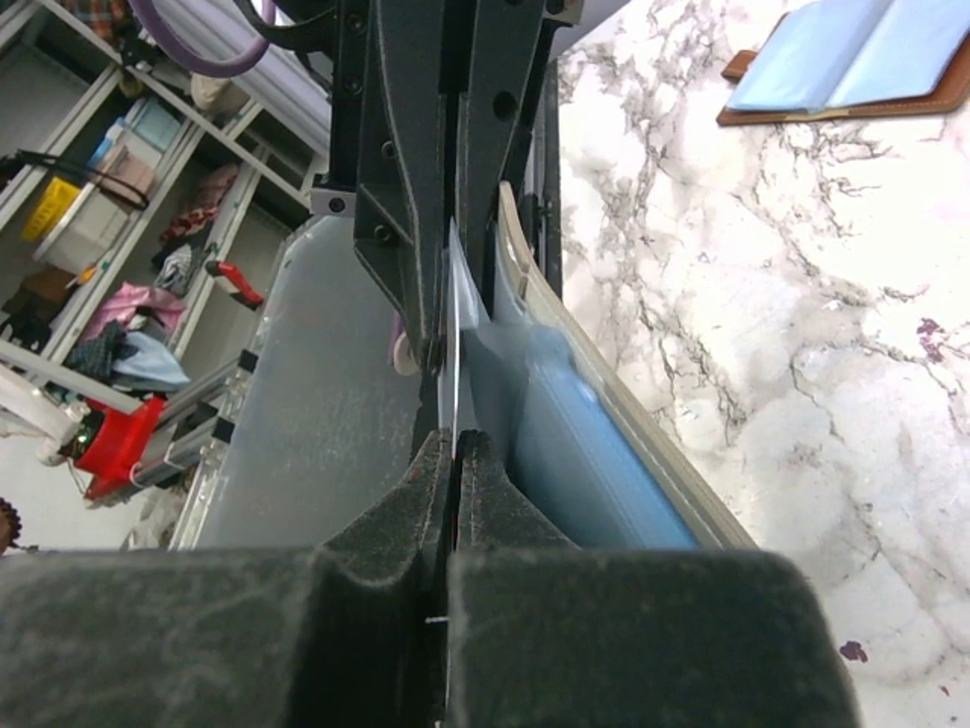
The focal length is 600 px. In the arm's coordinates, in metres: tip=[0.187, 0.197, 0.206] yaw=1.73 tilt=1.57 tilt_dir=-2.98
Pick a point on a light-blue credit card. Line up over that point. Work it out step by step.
Light-blue credit card: pixel (584, 457)
Going straight down, the gripper lands at: (755, 626)
Offset right in the image: about 0.038 m, after correcting for the viewing angle (in raw pixels, the point is left of the landing spot)
Offset up in the image: about -0.022 m, after correcting for the viewing angle (in raw pixels, the point is above the landing spot)
Image right, in the arm's axes = (cos(yaw), sin(yaw)) = (cos(1.73), sin(1.73)) = (-0.159, 0.987)
Image up, in the arm's axes = (-sin(yaw), cos(yaw)) = (-0.987, -0.159)
Move = offset right * image right + offset up * image up = 0.038 * (-0.159, 0.987) + (-0.022) * (-0.987, -0.159) = (0.016, 0.041) m
Target = tip + move = (0.187, 0.197) + (0.016, 0.041) = (0.203, 0.238) m
Distance to move = sqrt(0.016^2 + 0.041^2) = 0.044 m
Lined up before moving (within 0.02 m)? 0.044 >= 0.02, so no
